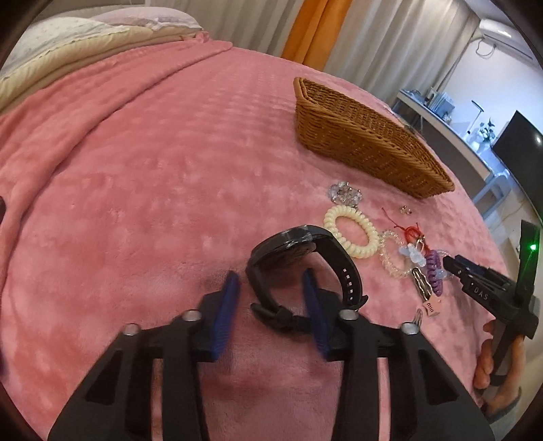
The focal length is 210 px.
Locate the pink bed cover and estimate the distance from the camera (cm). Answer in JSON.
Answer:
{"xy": [136, 190], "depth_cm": 13.5}

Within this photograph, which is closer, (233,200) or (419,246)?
(233,200)

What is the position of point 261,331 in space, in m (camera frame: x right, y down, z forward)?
(-0.005, 0.059, 0.105)

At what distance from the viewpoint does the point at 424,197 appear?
0.907 feet

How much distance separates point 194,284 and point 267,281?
44 millimetres

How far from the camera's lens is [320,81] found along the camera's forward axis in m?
0.708

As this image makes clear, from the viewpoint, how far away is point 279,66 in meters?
0.685

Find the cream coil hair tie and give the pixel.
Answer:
[351, 232]

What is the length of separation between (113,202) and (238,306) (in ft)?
0.383

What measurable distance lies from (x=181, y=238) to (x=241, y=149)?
0.122 m

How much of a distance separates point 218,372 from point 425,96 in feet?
9.078

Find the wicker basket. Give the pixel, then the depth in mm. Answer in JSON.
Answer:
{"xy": [360, 139], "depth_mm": 207}

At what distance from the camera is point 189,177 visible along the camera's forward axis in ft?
0.524

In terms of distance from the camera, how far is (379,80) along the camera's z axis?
154.2 cm

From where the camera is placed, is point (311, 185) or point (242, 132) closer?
point (311, 185)

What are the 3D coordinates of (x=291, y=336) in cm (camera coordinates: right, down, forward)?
(1.1, 6.4, 10.8)

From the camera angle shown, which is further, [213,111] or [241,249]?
[213,111]

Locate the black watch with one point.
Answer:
[302,268]

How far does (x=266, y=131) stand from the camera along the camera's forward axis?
24.8cm

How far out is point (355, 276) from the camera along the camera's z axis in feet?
0.405

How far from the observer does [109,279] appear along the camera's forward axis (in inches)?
3.61
